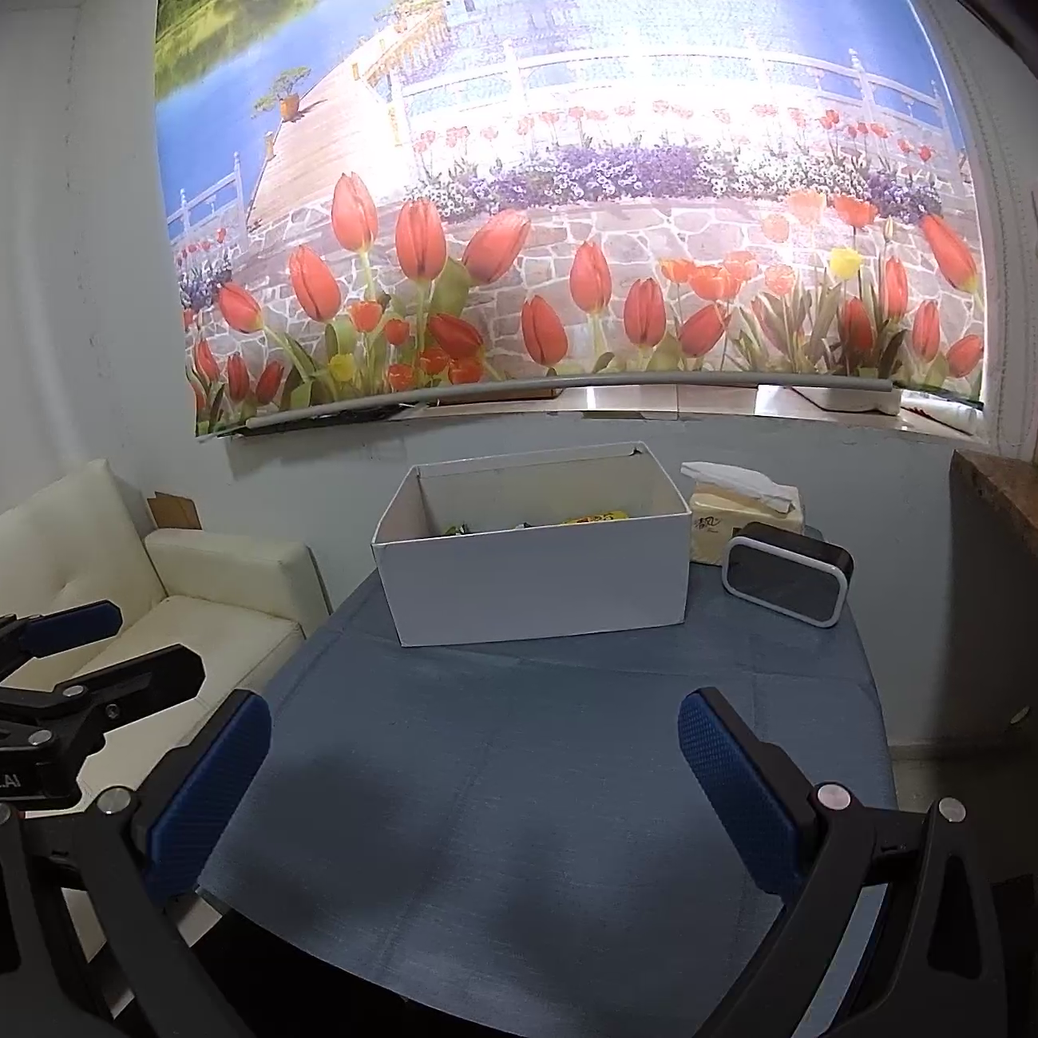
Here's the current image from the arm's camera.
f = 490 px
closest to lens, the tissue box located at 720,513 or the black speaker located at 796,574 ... black speaker
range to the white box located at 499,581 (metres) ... 0.438
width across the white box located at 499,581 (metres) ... 0.279
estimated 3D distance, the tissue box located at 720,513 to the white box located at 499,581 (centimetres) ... 25.7
